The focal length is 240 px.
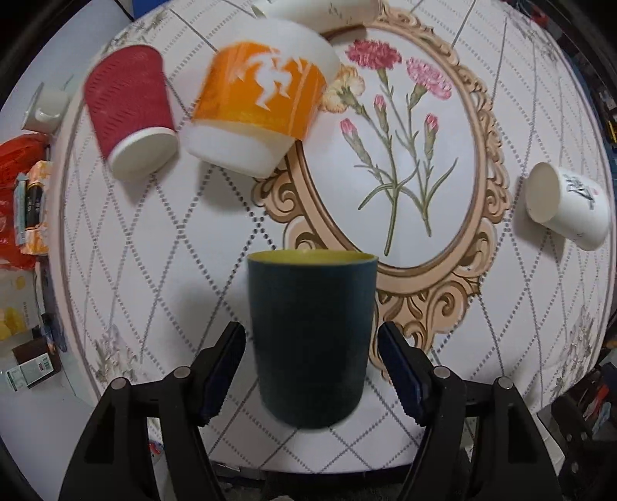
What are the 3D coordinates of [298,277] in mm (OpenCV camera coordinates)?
(-4, 5, 82)

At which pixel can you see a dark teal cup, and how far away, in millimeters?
(310, 339), 87 millimeters

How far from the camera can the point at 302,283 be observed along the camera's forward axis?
8.2cm

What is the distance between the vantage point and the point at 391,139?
0.150 m

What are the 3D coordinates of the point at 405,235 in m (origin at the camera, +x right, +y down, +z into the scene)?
(0.068, -0.018, 0.157)

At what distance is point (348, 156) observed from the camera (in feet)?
0.508

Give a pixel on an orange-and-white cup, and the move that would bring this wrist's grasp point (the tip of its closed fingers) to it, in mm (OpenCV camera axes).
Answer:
(258, 112), offset (-24, -107, -34)

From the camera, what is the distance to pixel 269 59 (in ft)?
0.274

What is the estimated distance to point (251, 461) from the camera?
19.3cm

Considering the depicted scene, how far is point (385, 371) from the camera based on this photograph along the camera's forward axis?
16.9cm

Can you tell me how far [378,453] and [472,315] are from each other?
0.169 m

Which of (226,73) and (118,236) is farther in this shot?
(118,236)

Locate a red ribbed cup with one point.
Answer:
[128,115]

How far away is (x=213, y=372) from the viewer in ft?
0.233

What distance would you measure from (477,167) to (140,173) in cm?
27.6

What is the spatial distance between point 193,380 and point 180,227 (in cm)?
14.1

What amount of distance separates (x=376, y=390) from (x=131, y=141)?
0.265 meters

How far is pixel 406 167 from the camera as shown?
0.498 feet

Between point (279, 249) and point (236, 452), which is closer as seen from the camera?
point (279, 249)
